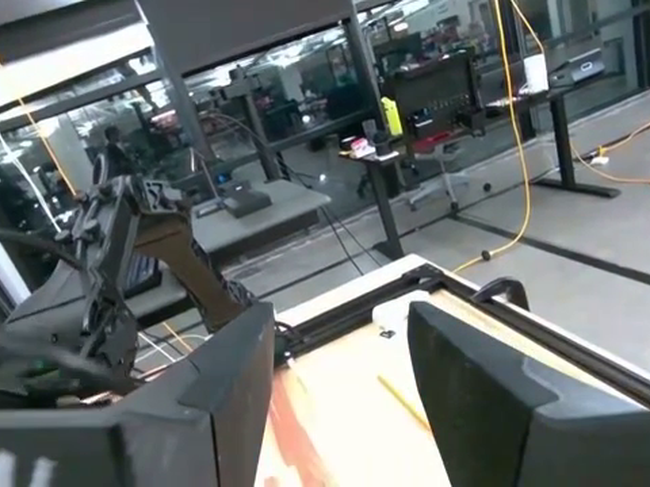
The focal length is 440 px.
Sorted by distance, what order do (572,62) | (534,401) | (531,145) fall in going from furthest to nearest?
(531,145), (572,62), (534,401)

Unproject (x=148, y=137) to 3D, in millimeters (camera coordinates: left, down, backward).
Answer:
(1428, -857, -3459)

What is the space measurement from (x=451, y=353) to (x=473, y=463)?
1.8 cm

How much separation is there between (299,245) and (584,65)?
2.426 m

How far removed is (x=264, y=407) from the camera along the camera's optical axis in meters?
0.090

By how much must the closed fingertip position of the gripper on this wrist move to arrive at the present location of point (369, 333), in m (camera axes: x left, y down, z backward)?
(-0.069, 0.137, -0.654)

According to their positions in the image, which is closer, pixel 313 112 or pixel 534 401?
pixel 534 401

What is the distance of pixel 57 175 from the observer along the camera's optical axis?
331.1 cm

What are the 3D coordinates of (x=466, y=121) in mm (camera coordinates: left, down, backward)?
(-798, -696, -2521)

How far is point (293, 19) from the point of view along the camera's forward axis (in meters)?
3.244

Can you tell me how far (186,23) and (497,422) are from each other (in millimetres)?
3478

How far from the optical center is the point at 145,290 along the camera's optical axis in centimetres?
112.7

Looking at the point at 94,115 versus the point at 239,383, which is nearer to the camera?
the point at 239,383

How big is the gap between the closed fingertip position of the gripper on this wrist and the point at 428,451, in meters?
0.466

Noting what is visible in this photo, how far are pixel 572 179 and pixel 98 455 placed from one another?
12.534 ft

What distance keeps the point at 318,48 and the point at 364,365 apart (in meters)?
3.383

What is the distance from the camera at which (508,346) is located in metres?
0.080

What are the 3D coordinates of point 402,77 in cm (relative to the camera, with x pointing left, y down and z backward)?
(-41.5, -89.4, -237.9)

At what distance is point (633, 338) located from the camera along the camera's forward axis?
69.60 inches

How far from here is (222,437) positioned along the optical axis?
0.061 metres

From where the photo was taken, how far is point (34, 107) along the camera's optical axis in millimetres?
3142

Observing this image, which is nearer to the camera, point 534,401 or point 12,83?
point 534,401

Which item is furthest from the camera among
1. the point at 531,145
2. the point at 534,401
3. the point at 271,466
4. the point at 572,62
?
the point at 531,145

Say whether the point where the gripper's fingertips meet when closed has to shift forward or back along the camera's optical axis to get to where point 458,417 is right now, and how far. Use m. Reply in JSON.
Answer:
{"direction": "back", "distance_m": 0.030}

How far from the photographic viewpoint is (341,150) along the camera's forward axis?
300.6 centimetres

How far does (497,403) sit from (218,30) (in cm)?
348.3

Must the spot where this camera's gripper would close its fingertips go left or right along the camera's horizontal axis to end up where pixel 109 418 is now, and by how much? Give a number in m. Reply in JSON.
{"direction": "left", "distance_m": 0.023}
